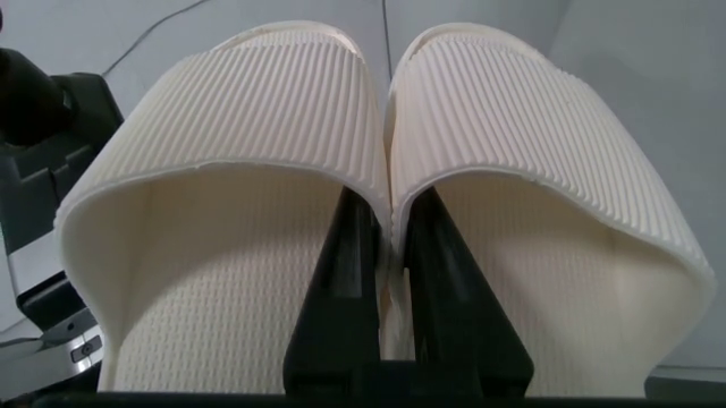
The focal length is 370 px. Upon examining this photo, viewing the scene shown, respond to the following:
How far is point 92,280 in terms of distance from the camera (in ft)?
0.37

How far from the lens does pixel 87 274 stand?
0.11 metres

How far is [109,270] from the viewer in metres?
0.12

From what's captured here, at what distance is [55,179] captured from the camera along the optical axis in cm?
38.1

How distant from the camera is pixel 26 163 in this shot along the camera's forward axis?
383 millimetres

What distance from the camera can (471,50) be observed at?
0.455 feet

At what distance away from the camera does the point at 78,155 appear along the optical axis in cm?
39.0

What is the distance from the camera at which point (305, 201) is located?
126 millimetres

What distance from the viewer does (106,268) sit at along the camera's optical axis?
12.0 cm

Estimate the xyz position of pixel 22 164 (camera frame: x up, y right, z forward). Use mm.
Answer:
(38, -353, 383)
